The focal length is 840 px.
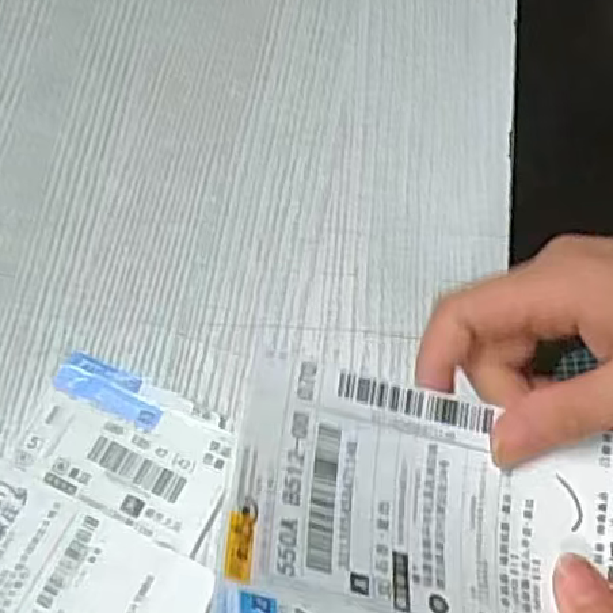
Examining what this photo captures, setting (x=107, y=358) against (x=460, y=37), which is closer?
(x=107, y=358)

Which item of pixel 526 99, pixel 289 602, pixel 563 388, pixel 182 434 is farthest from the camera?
pixel 526 99

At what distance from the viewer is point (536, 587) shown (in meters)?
0.262

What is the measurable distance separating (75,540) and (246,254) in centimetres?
14.1

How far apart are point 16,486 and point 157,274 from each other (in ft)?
0.354

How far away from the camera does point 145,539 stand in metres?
0.331

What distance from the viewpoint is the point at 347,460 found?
260mm

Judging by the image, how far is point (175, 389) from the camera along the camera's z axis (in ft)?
1.178

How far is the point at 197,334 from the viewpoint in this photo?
371 mm

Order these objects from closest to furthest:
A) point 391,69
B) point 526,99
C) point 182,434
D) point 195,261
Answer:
point 182,434 → point 195,261 → point 391,69 → point 526,99

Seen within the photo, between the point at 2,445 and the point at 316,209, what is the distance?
17.2 centimetres

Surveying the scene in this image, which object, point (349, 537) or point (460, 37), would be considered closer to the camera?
point (349, 537)

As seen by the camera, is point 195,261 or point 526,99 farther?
point 526,99

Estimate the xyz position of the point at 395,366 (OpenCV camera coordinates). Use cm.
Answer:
(3.8, 2.5, 35.9)

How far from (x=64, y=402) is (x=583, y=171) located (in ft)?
3.193

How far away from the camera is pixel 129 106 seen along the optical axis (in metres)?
0.429

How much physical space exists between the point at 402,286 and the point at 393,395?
0.109m

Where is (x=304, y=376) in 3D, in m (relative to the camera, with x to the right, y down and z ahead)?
(-0.001, 0.022, 0.268)

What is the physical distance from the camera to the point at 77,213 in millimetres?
400

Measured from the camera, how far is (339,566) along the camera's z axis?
240 millimetres

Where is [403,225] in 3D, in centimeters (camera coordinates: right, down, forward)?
(4.5, -3.8, 39.0)

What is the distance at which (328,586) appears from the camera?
0.768 ft

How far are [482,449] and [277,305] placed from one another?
131 mm
